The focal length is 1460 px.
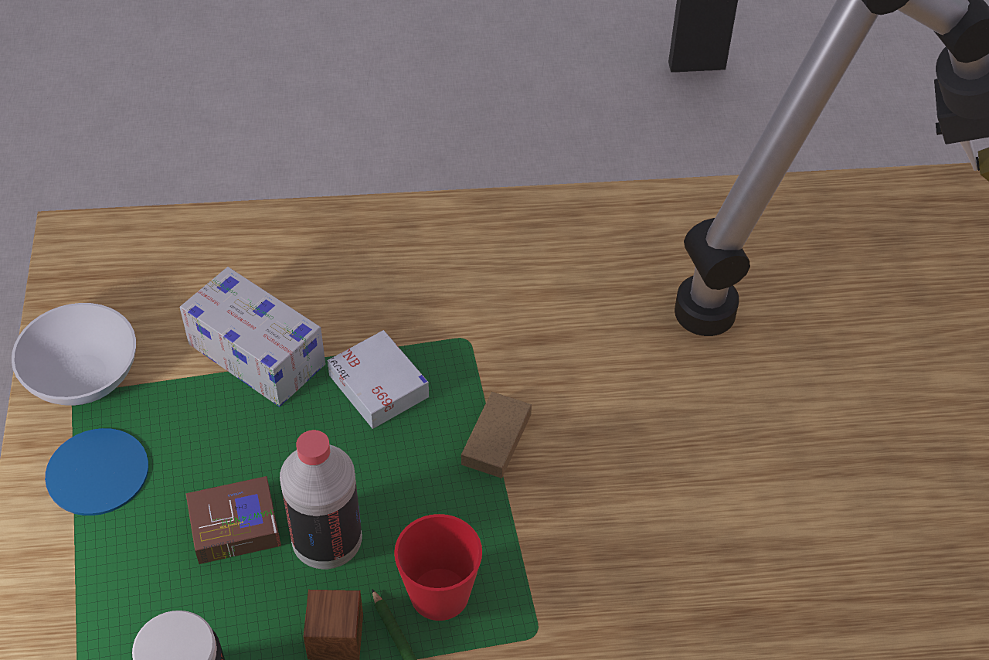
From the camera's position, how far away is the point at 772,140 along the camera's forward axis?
1.44m

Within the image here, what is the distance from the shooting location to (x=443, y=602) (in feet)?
4.46

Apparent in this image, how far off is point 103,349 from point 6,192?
1.22 metres

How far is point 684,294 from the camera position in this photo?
63.69 inches

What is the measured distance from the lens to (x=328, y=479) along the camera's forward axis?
1.34 meters

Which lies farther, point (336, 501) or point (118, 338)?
point (118, 338)

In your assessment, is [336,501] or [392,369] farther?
[392,369]

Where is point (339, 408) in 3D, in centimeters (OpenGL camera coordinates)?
(-16.6, -8.4, -155.7)

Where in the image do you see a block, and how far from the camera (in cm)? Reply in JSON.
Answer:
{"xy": [333, 624], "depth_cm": 134.4}

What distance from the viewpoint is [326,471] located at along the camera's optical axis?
133.8 centimetres

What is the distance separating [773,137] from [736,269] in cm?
16.8

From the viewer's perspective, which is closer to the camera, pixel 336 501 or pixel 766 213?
pixel 336 501

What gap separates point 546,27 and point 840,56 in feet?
5.55

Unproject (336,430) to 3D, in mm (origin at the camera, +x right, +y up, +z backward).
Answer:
(-167, -107, -1539)

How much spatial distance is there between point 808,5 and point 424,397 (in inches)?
71.70

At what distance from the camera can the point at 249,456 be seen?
1517 mm

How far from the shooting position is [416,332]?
1.62m

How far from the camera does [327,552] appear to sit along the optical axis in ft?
4.63
